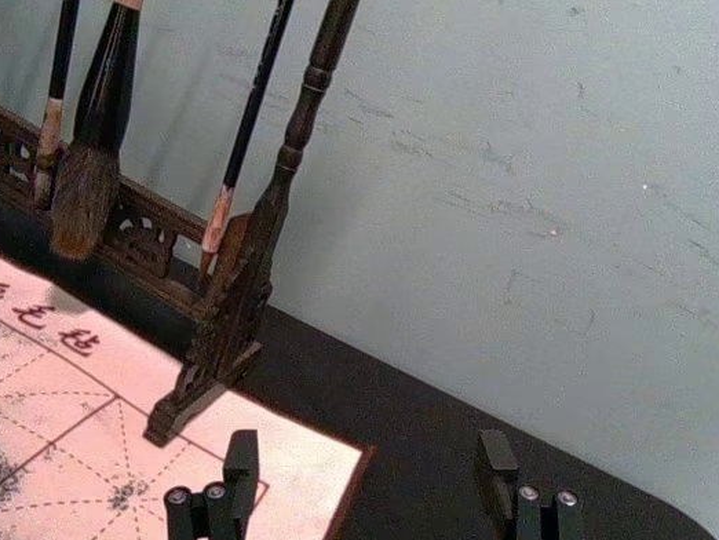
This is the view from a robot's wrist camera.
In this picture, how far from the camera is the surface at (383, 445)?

Around 35.1 cm.

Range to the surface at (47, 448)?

Around 25.8 cm.

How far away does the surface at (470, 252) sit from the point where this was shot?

Around 39.7 cm.

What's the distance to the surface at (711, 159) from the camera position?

Around 34.1 cm.

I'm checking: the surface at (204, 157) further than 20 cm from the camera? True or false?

True.

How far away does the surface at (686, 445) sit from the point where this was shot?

Around 39.5 cm.

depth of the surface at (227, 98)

Around 41.3 cm.

